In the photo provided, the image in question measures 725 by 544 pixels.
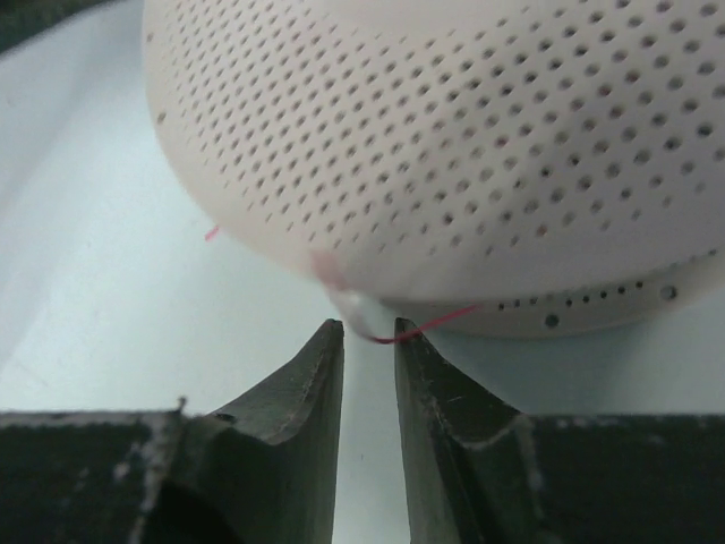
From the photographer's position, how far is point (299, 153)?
0.11 metres

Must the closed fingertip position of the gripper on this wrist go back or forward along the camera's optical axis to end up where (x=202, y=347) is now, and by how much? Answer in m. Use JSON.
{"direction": "forward", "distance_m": 0.048}

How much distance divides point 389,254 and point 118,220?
0.645 ft

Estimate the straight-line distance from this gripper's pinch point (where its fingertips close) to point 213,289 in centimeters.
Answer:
8.2

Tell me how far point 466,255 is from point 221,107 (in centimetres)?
7.6

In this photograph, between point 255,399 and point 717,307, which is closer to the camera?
point 255,399

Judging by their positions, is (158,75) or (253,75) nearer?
(253,75)

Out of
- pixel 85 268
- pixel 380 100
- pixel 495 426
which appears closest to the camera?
pixel 495 426

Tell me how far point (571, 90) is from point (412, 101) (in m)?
0.03

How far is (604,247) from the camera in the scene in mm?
75

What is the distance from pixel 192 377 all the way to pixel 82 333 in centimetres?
7.8

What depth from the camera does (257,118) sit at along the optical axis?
0.377ft

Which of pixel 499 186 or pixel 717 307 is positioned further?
pixel 717 307

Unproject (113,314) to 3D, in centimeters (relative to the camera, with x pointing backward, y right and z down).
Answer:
(-22.7, -11.6, 2.0)

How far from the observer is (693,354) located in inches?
4.75

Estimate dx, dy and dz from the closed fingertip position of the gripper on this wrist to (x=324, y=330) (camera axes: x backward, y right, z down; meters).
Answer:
(0.019, -0.012, -0.002)

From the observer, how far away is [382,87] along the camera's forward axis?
100 mm

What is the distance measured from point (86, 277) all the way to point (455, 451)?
24.3 cm

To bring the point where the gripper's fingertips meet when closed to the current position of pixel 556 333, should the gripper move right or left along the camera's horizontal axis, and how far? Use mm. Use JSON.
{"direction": "right", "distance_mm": 52}

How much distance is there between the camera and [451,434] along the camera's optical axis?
0.205ft

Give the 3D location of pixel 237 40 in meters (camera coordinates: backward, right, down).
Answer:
(-0.124, -0.032, -0.059)

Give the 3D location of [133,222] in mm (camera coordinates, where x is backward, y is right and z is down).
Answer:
(-235, -110, -24)

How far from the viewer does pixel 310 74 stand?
110 millimetres

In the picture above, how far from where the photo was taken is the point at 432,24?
9.7 centimetres

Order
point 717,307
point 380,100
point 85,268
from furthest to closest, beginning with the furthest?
point 85,268, point 717,307, point 380,100

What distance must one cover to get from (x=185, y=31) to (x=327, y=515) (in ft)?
0.43

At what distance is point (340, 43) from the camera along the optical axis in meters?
0.11
